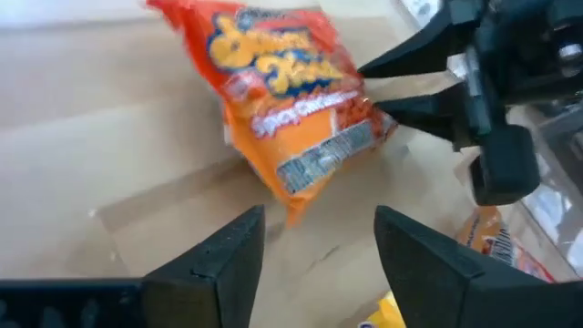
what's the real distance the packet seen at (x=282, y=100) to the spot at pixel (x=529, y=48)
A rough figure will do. 5 inches
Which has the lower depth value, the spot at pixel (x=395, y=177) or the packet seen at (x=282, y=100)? The packet seen at (x=282, y=100)
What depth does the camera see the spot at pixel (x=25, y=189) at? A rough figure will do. 5 inches
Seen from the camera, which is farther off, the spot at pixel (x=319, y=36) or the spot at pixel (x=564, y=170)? The spot at pixel (x=564, y=170)
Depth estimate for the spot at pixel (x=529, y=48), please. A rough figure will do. 6 inches
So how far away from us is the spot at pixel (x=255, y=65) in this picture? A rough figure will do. 6 inches
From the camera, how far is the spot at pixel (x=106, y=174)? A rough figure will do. 5 inches
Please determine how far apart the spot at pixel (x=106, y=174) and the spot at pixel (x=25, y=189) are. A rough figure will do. 1 inch
